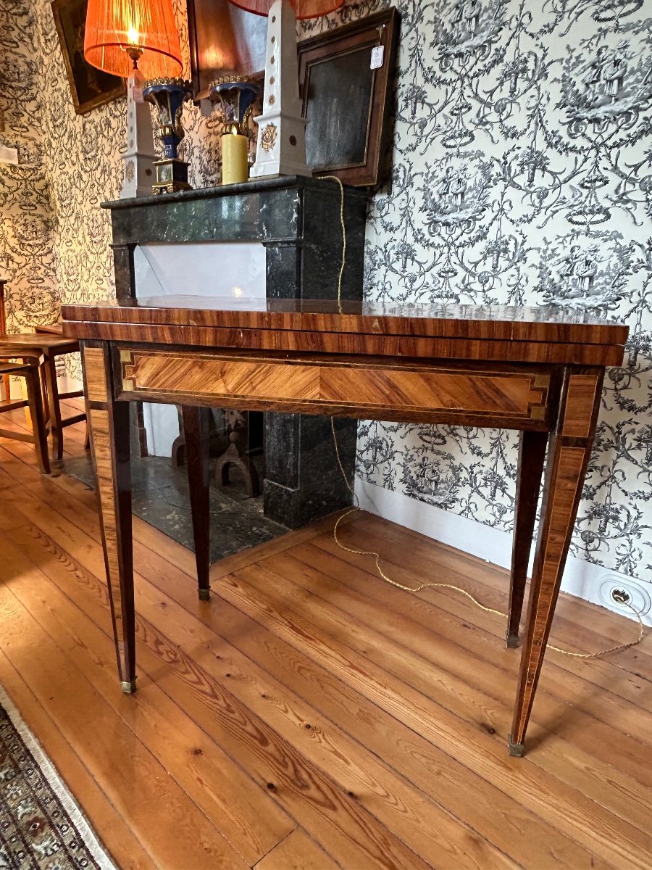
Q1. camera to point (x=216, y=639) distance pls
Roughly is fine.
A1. 1.4 meters

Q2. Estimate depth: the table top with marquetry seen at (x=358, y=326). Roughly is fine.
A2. 0.9 meters

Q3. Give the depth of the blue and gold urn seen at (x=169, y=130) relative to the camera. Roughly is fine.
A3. 2.0 meters

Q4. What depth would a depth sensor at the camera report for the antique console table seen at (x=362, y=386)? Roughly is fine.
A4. 1.0 meters

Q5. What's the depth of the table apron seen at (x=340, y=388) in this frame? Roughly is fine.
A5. 1.0 meters

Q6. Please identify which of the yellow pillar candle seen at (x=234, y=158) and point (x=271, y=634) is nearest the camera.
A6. point (x=271, y=634)

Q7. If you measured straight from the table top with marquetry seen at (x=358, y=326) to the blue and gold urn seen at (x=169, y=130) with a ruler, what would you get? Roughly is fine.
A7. 1.4 meters

